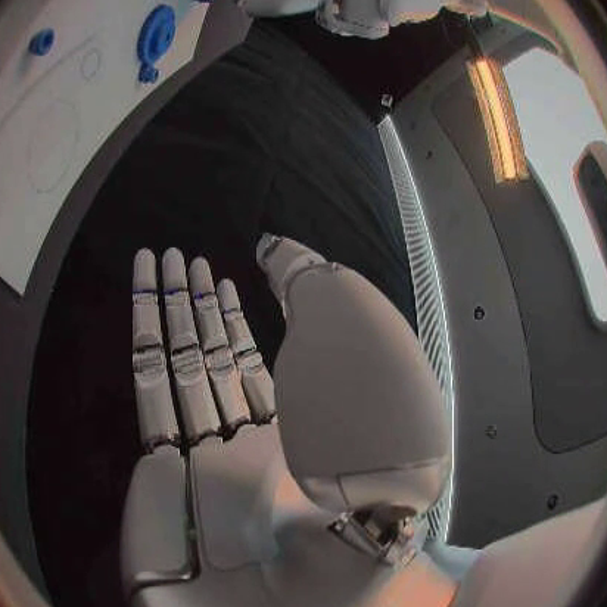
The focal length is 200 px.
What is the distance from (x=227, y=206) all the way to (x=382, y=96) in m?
2.84

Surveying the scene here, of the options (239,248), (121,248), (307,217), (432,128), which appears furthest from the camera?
(432,128)

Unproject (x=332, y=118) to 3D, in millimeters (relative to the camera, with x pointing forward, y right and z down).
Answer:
(1228, 226, -1089)

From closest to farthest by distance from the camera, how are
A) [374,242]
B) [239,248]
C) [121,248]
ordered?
[121,248] → [239,248] → [374,242]

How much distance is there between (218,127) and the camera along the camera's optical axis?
2.005ft

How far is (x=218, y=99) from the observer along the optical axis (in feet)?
2.10

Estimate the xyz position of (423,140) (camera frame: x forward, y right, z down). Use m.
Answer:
(1.574, 1.239, -1.318)

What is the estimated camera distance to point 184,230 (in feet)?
1.55

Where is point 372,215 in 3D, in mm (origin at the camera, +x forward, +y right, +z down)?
(1146, 424, -430)

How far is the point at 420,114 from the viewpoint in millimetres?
1651

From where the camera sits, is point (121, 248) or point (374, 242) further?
point (374, 242)

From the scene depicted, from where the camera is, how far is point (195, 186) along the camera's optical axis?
0.52 m

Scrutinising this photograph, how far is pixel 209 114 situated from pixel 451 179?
1.75 m

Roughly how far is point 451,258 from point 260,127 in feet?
4.53

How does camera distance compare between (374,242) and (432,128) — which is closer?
(374,242)

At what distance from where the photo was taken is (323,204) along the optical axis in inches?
34.15

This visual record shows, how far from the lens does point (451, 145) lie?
130.9cm

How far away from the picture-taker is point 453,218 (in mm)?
1236

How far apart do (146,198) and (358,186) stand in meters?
1.13

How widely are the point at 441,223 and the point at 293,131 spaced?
1.22m

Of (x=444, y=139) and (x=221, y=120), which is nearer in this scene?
(x=221, y=120)

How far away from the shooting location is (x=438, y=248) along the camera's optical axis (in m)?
1.30

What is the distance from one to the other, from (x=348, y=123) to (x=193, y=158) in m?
1.42
